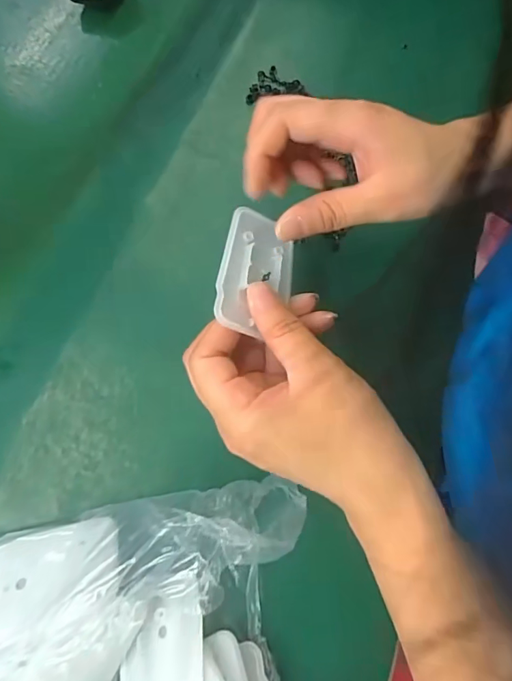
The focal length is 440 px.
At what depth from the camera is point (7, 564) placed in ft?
0.89

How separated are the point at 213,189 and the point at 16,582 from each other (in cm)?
26.1

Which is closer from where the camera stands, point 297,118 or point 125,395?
point 297,118

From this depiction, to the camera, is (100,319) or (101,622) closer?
(101,622)

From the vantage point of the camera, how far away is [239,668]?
26.7 centimetres

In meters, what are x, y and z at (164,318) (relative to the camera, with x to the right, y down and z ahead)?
(-0.064, -0.022, 0.318)

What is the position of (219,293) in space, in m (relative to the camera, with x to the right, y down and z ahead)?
(-0.017, -0.027, 0.215)

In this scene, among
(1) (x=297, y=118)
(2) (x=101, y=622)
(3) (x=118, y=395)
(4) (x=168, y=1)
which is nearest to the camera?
(1) (x=297, y=118)

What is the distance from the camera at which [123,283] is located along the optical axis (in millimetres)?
320

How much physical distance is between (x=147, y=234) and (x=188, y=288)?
54 millimetres

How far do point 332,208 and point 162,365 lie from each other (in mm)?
165

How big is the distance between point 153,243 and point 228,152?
0.09 metres

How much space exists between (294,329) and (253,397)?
0.04m

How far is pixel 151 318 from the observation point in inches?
12.48

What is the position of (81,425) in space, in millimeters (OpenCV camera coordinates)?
(-108, 45, 302)

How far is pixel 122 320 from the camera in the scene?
31.4cm

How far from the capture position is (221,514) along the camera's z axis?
28.2cm

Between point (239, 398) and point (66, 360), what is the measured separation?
157 millimetres

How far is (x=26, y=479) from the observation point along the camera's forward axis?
0.30m

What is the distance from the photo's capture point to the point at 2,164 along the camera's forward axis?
67.7cm

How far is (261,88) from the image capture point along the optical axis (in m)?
0.33

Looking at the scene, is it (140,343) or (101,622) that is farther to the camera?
(140,343)

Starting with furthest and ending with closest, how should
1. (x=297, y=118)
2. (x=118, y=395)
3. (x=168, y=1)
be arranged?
(x=168, y=1) > (x=118, y=395) > (x=297, y=118)
